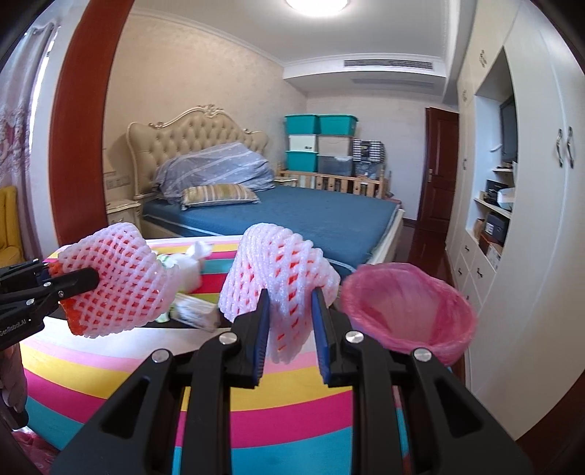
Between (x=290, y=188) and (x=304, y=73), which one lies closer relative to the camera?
(x=290, y=188)

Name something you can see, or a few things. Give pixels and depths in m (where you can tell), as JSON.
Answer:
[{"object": "rainbow-striped cloth", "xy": [91, 374]}, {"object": "blue cover", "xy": [311, 216], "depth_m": 1.353}, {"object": "pink bag", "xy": [406, 311], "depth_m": 0.397}]

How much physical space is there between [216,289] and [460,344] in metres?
0.39

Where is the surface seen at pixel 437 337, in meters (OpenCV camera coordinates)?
(0.261, 0.176, 0.316)

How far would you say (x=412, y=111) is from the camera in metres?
3.06

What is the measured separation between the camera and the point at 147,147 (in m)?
1.66

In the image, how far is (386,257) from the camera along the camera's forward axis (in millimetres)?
1147

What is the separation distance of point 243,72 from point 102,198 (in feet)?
9.41

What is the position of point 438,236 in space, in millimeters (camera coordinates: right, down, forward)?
(2380, -58, 3113)

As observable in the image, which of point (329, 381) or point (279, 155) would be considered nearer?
point (329, 381)

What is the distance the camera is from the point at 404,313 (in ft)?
1.30

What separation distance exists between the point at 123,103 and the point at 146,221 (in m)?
1.19

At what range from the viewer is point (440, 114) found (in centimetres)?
268.1

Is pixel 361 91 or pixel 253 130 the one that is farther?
pixel 361 91

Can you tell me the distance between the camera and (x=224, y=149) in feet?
6.80

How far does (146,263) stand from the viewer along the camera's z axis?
0.465 ft

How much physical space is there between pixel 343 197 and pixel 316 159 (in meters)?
1.65

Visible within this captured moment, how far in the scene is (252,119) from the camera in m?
2.90
